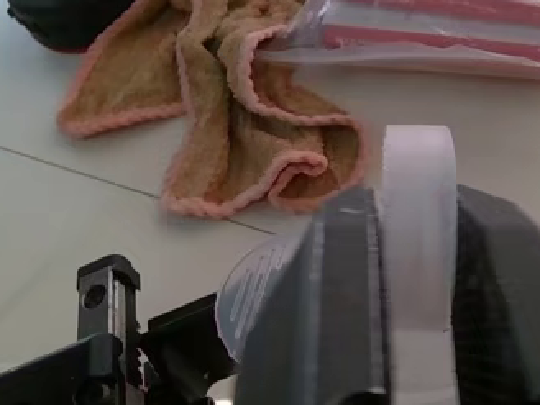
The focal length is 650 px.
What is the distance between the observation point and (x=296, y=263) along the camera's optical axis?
0.241ft

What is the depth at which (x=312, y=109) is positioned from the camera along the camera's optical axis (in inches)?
15.89

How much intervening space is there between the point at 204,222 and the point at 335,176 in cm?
8.0

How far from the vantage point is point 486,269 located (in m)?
0.07

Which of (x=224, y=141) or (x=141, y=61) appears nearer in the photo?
(x=224, y=141)

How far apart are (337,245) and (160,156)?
0.36 m

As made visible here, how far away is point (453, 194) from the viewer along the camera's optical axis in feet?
0.28

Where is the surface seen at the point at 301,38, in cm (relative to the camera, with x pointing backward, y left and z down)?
(-41.9, -2.1, -10.9)

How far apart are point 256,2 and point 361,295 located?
1.404 feet

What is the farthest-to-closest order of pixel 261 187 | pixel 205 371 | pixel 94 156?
pixel 94 156, pixel 261 187, pixel 205 371

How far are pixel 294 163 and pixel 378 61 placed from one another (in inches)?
4.00

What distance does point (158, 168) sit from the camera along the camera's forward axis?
1.361 feet

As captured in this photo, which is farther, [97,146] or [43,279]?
[97,146]

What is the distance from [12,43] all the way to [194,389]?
48.3 centimetres

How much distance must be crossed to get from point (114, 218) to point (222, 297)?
0.25 meters

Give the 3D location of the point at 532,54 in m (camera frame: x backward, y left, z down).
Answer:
(-0.365, -0.155, -0.087)

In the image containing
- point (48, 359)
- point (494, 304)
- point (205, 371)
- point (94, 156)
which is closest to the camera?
point (494, 304)

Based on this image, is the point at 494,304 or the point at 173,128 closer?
the point at 494,304

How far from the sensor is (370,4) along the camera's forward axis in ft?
1.30

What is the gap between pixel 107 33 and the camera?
0.51 m

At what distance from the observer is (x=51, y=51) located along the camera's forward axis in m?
0.54

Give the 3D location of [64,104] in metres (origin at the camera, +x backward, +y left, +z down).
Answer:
(-0.471, 0.148, -0.072)

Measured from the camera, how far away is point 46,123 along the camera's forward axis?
47.2 cm
